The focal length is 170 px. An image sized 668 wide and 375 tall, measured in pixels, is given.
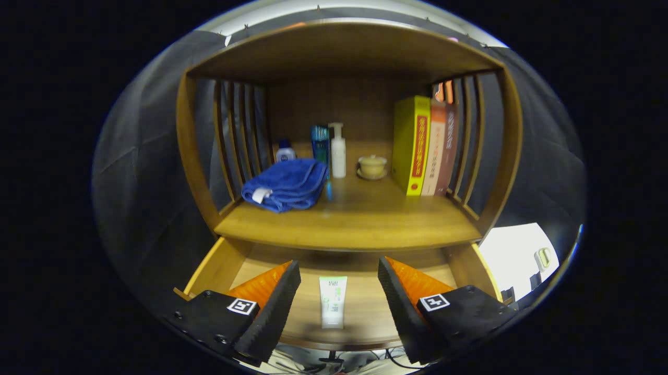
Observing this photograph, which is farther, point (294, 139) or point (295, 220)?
point (294, 139)

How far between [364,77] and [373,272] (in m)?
0.647

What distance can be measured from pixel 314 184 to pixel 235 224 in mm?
212

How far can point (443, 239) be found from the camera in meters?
0.254

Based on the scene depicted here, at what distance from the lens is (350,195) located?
440 millimetres

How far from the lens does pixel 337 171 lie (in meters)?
0.564

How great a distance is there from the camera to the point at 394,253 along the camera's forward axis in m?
0.365

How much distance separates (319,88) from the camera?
46.4 centimetres

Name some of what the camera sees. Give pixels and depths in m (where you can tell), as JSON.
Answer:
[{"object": "white tube", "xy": [333, 302]}, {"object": "saucer", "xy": [372, 178], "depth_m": 0.520}, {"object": "desk", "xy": [350, 221], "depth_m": 0.333}, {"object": "folded blue towel", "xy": [287, 183], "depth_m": 0.372}, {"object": "white pump bottle", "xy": [337, 150], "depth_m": 0.529}, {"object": "small white bottle", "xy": [285, 151], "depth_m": 0.536}]

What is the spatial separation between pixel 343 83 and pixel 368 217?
1.596ft

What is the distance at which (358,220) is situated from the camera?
0.334 meters

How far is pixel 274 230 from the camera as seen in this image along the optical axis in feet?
0.985

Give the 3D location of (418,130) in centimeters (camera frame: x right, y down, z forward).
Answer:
(18.5, -15.8, 33.7)

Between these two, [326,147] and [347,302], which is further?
[326,147]

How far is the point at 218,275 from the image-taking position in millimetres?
234

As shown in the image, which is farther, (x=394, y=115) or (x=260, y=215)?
(x=394, y=115)

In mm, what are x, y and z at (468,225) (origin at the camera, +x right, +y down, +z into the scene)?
(279, 87, 273)

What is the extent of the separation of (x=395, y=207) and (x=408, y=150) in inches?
6.71
